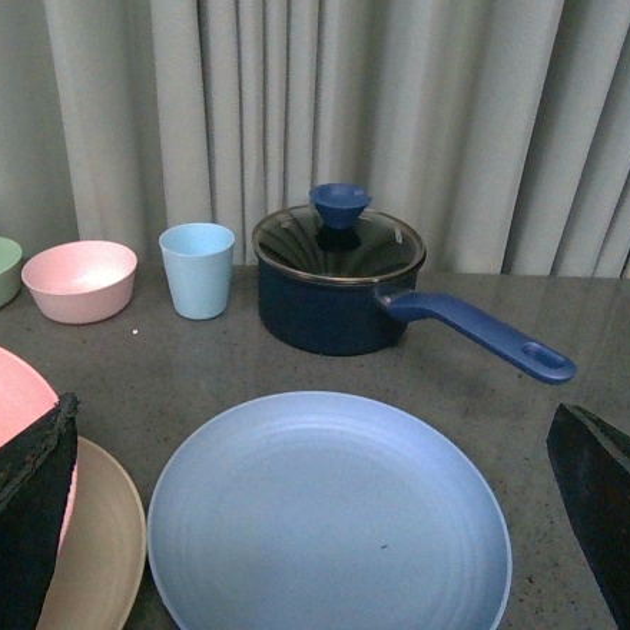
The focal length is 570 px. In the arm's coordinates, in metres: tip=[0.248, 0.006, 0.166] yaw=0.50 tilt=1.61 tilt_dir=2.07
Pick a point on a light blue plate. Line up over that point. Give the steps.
Light blue plate: at (330, 514)
Going straight down, the gripper lands: below the picture
Gap right in the picture ≈ 0.031 m
Gap up in the picture ≈ 0.190 m
Picture right, in the arm's axes = (cos(yaw), sin(yaw)) = (cos(0.50), sin(0.50)) = (0.878, 0.479)
Picture up, in the arm's axes = (-sin(yaw), cos(yaw)) = (-0.479, 0.878)
Move = gap right × picture right + gap up × picture up = 0.031 × (0.878, 0.479) + 0.190 × (-0.479, 0.878) = (-0.064, 0.182) m
Goal = tip + move = (0.248, 0.006) + (-0.064, 0.182) = (0.184, 0.188) m
Distance to move = √((-0.064)² + 0.182²) = 0.193 m
Lined up before the move (within 0.02 m)? 0.193 ≥ 0.02, so no
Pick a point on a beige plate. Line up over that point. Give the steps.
Beige plate: at (103, 536)
Going straight down, the gripper lands: below the picture
Gap right in the picture ≈ -0.111 m
Gap up in the picture ≈ 0.160 m
Picture right, in the arm's axes = (cos(yaw), sin(yaw)) = (cos(0.50), sin(0.50)) = (0.878, 0.479)
Picture up, in the arm's axes = (-sin(yaw), cos(yaw)) = (-0.479, 0.878)
Move = gap right × picture right + gap up × picture up = -0.111 × (0.878, 0.479) + 0.160 × (-0.479, 0.878) = (-0.174, 0.087) m
Goal = tip + move = (0.248, 0.006) + (-0.174, 0.087) = (0.074, 0.093) m
Distance to move = √((-0.174)² + 0.087²) = 0.195 m
Lined up before the move (within 0.02 m)? 0.195 ≥ 0.02, so no
